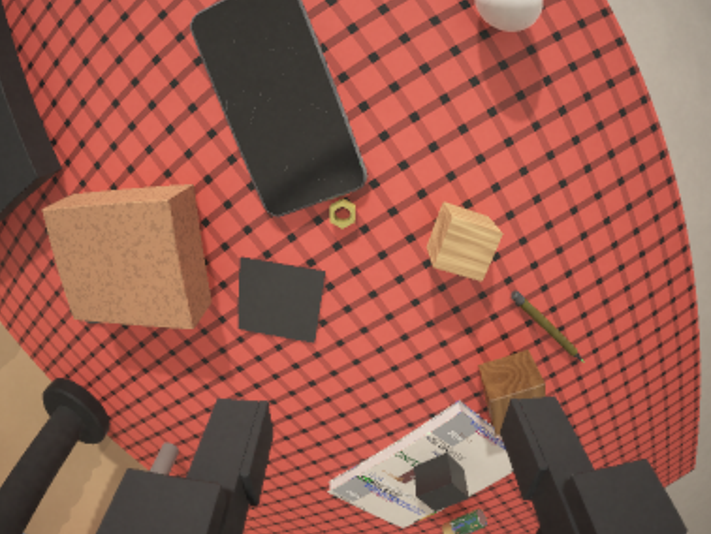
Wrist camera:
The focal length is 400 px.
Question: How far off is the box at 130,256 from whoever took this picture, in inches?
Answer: The z-distance from the camera to the box at 130,256 is 9.3 inches.

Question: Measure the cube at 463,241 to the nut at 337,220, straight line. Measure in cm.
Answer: The real-world distance between the cube at 463,241 and the nut at 337,220 is approximately 8.1 centimeters.

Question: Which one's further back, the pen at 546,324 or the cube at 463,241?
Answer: Of the pen at 546,324 and the cube at 463,241, the one with the larger depth is the pen.

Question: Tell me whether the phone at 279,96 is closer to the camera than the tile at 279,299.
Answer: yep

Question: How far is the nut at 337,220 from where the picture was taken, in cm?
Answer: Along the camera's viewing axis, the nut at 337,220 is 25.7 centimeters out.

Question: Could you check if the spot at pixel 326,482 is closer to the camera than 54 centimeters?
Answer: yep

